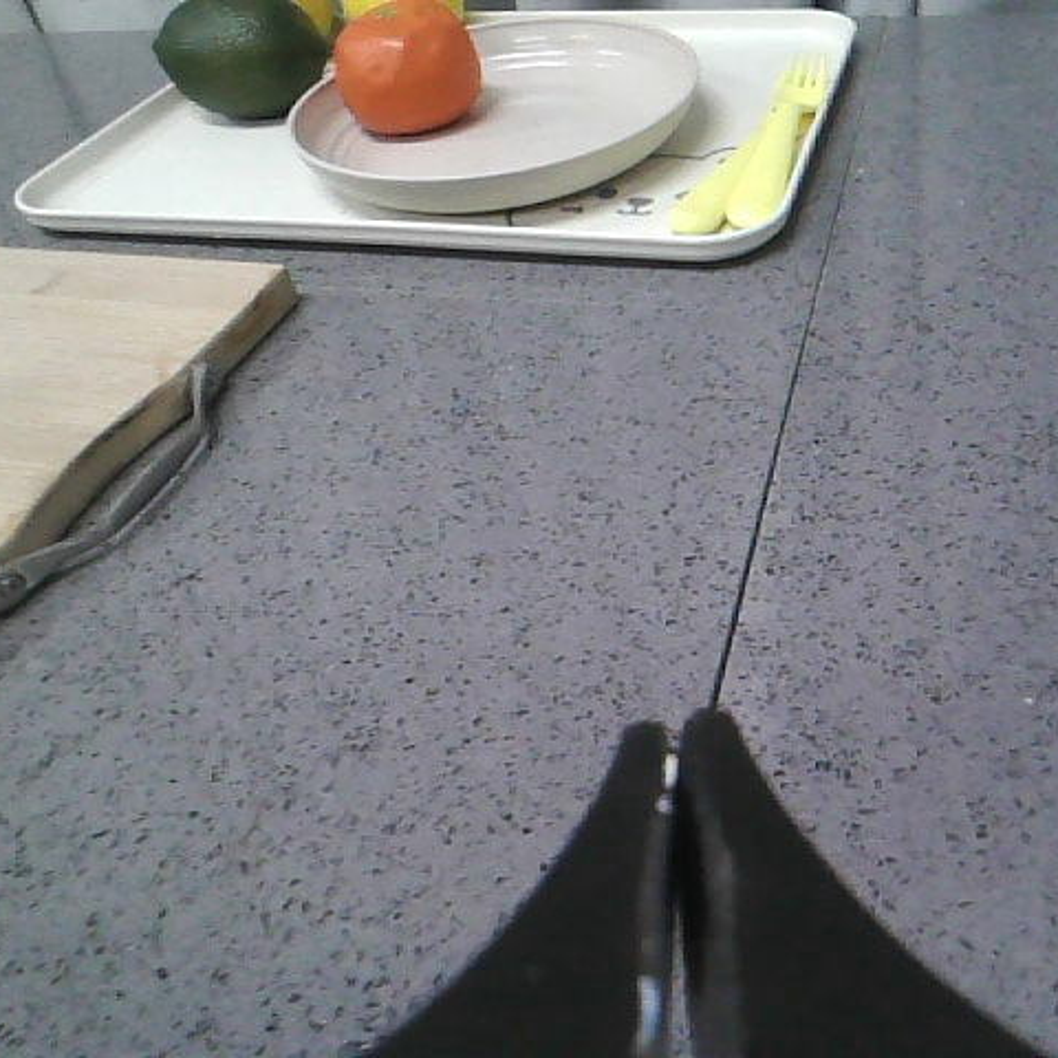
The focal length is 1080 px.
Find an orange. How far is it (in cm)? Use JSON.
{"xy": [406, 56], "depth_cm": 52.1}
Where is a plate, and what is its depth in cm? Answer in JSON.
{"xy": [583, 98], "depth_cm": 58.6}
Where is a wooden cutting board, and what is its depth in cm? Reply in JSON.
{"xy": [89, 340], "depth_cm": 41.1}
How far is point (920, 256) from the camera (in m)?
0.436
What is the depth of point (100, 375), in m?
0.391
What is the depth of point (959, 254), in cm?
43.5
